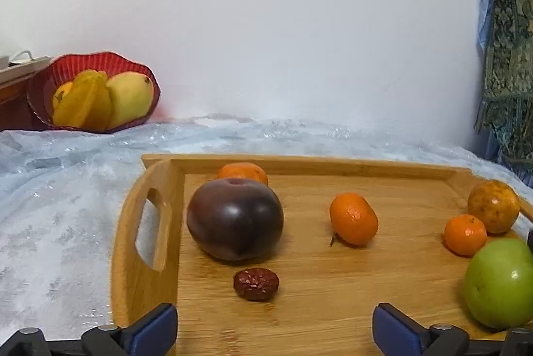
To reach the dark purple fruit at [234, 217], does the red bowl at [40, 90] need to go left or right, judging by the image?
[a] right
[b] left
Answer:
[a]
which way does the red bowl at [40, 90] move in the image to get to the wooden tray at [304, 346], up or down?
[a] up
[b] down
Answer:
[b]
Toward the dark purple fruit at [234, 217], how far does the wooden tray at [304, 346] need to go in each camera direction: left/right, up/down, forward/back?
[a] right 0.039 m; up 0.067 m; forward 0.032 m
[b] right 0.039 m; down 0.067 m; forward 0.032 m
[c] left 0.039 m; down 0.067 m; forward 0.032 m
[d] left 0.039 m; up 0.067 m; forward 0.032 m
Answer:
[d]
If the robot picked up the wooden tray at [304, 346] and carried it to the red bowl at [40, 90], would that object end up farther from the camera or closer to it than where it started?
[a] farther
[b] closer
Answer:
[a]
Check this for me: is the dark purple fruit at [234, 217] narrower than 0.036 m?
[a] No
[b] Yes
Answer:
[a]
